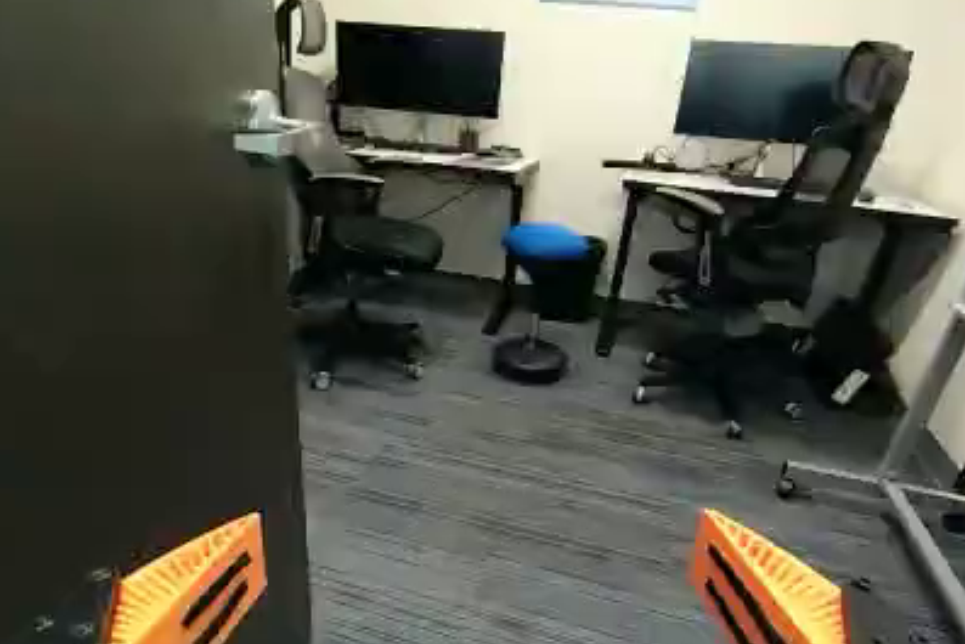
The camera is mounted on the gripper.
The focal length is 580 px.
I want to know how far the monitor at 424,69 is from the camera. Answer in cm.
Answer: Looks like 268.1 cm.
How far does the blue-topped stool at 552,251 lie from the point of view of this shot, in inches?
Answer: The blue-topped stool at 552,251 sits about 83.6 in away.
